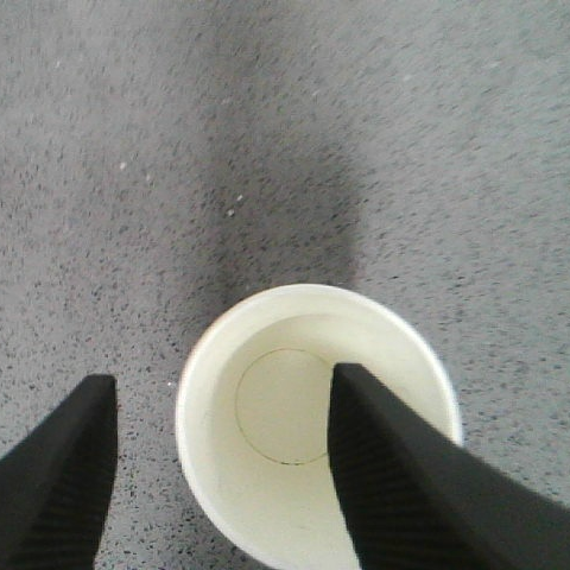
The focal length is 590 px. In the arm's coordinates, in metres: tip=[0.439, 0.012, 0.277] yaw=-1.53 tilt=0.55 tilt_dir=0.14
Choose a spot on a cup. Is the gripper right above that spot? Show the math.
Cup: pixel (255, 379)
Going straight down, the gripper lands at: (233, 379)
Gap right in the picture ≈ 0.011 m
Gap up in the picture ≈ 0.000 m
Picture right, in the arm's axes = (cos(yaw), sin(yaw)) = (cos(-1.53), sin(-1.53)) = (0.041, -0.999)
Picture up, in the arm's axes = (-sin(yaw), cos(yaw)) = (0.999, 0.041)
Move = gap right · picture right + gap up · picture up = 0.011 · (0.041, -0.999) + 0.000 · (0.999, 0.041) = (0.000, -0.011) m
Target = tip + move = (0.439, 0.012) + (0.000, -0.011) = (0.439, 0.001) m
Length of the move = √(0.000² + (-0.011)²) = 0.011 m
Lined up (within 0.02 m)? 0.011 < 0.02, so yes
